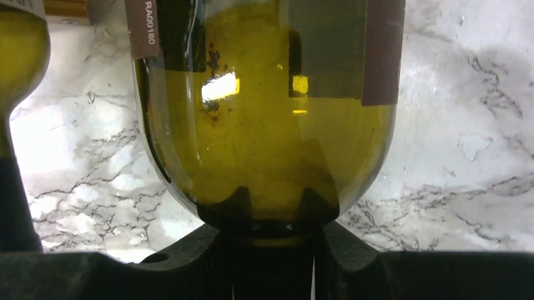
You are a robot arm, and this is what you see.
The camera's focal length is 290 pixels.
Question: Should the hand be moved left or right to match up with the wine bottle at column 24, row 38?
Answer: For the wine bottle at column 24, row 38, it's left.

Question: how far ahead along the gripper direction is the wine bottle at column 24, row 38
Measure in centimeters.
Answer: 4 centimetres or so.

